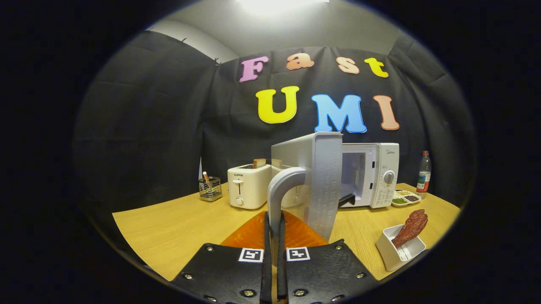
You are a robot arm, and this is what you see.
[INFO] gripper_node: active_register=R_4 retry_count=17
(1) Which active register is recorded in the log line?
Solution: The active register is R_4.
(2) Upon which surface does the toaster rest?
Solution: The toaster rests on the wooden tabletop.
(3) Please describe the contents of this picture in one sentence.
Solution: A black gripper is positioned at the handle of an open white microwave on a wooden table, with a toaster and other items nearby and colourful letters reading "Fast UMI" on a dark curtain behind.
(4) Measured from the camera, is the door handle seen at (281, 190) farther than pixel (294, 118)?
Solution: no
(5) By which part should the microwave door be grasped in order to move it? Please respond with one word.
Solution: Handle
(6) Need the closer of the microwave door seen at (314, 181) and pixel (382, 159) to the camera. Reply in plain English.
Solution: Pretty sure it's the microwave door seen at (314, 181).
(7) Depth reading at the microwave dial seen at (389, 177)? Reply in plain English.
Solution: The camera is 29.2 cm from the microwave dial seen at (389, 177).
